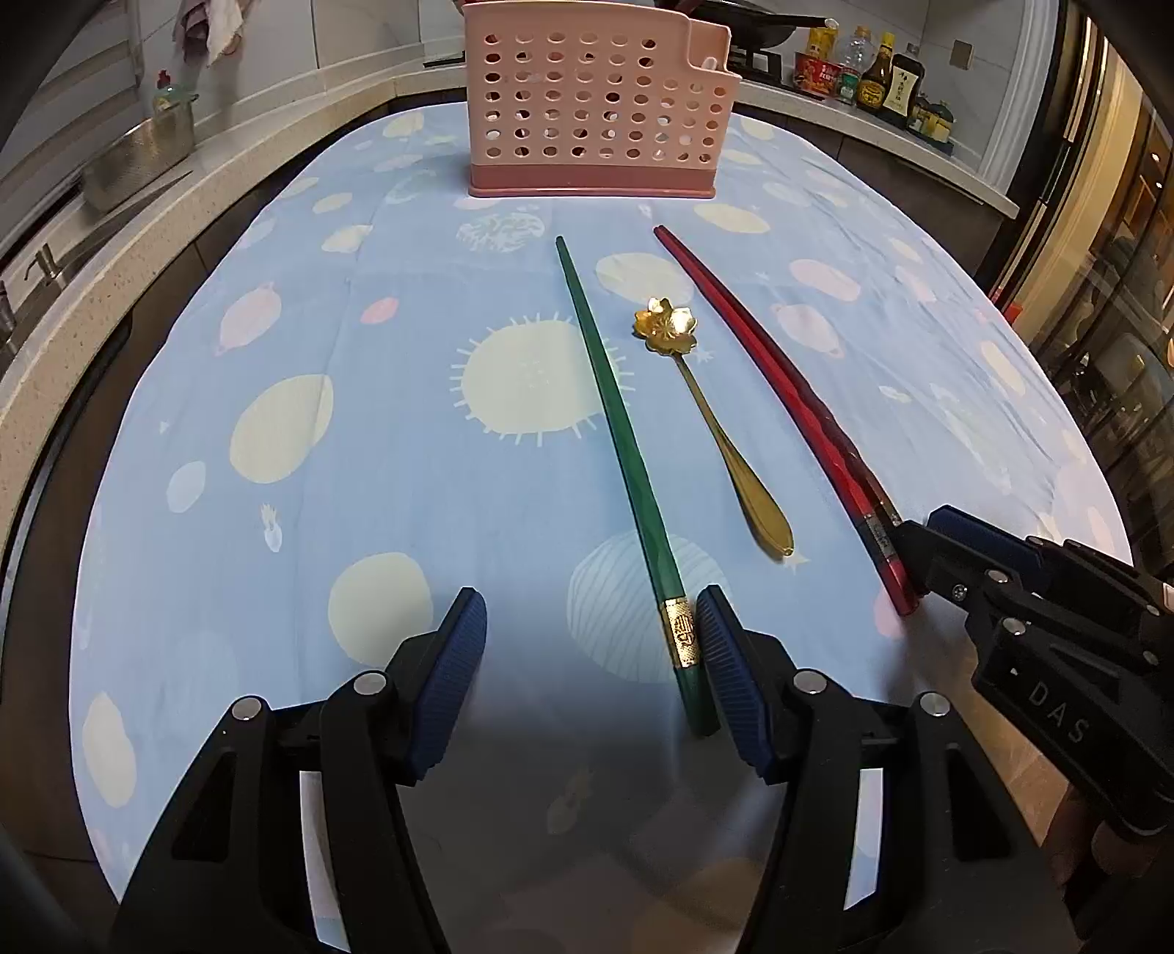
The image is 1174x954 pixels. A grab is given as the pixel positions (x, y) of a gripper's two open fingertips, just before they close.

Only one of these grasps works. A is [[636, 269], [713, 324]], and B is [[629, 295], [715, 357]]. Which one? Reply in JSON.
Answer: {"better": "B", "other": "misses"}

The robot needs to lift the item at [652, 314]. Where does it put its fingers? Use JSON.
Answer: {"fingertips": [[630, 302], [699, 355]]}

